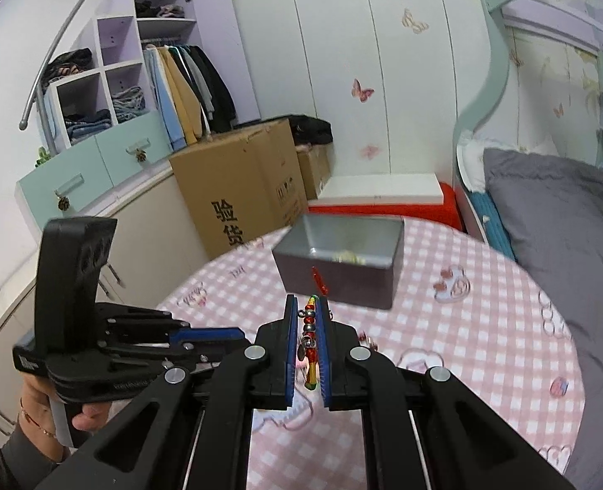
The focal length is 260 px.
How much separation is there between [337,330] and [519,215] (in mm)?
931

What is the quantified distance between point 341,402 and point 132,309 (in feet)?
0.657

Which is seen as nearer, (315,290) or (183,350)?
(183,350)

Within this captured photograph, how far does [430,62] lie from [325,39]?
56.0 cm

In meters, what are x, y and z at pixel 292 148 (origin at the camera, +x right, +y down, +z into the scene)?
(-0.038, -0.421, 1.076)

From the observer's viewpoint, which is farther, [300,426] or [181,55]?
[181,55]

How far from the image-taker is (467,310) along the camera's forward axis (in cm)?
24.4

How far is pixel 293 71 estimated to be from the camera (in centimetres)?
120.9

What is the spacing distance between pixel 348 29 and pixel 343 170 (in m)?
0.842

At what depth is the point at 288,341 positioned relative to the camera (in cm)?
8.6

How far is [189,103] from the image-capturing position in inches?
40.52

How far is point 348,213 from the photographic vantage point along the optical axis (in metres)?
1.248

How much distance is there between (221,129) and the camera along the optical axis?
129.5cm

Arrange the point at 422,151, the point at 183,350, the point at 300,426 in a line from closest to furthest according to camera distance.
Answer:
the point at 183,350, the point at 300,426, the point at 422,151

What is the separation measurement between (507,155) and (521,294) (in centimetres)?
103.3

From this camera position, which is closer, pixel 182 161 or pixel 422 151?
pixel 182 161

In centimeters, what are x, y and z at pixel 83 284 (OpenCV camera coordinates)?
(-13.9, 2.6, 12.0)

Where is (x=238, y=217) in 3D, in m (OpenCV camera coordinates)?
(-0.252, -0.108, 1.008)

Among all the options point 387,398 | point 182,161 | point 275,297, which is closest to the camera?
point 387,398

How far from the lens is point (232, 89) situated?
1.280 m

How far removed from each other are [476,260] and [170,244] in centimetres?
108.9

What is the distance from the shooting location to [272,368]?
7.6 cm

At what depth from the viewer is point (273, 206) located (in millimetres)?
938
